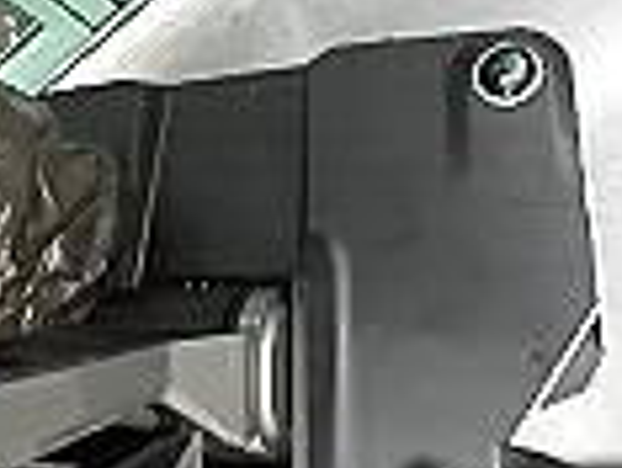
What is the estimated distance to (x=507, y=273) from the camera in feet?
1.28

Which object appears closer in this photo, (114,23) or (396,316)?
(396,316)

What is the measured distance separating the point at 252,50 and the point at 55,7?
1.017 feet

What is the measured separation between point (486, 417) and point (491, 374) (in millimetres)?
33

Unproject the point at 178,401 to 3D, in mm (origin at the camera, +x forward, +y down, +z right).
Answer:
(251, 89, -71)

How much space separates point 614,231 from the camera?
639 mm

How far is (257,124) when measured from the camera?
46.1 centimetres

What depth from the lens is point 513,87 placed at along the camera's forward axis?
1.327 ft

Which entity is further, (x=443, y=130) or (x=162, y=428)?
(x=443, y=130)

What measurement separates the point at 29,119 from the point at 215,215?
0.19m

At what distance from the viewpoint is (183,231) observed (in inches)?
18.59

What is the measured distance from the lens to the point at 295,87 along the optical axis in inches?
17.81

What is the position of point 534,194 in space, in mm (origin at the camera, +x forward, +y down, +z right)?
(395, -32, 178)

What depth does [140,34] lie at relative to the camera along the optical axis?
2.537ft

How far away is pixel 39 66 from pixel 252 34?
0.37 m

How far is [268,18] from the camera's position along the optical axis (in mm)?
742

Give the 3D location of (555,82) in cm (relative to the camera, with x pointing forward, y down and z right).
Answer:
(40.3, -12.4, 19.9)

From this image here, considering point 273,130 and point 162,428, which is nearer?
point 162,428

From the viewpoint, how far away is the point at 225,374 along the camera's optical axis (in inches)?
11.60

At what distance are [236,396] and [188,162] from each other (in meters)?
0.26

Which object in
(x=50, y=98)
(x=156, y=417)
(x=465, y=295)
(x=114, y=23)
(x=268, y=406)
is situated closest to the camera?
(x=156, y=417)

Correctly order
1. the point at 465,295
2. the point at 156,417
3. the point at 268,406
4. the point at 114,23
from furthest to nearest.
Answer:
the point at 114,23 > the point at 465,295 > the point at 268,406 > the point at 156,417

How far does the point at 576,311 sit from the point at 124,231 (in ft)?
1.30
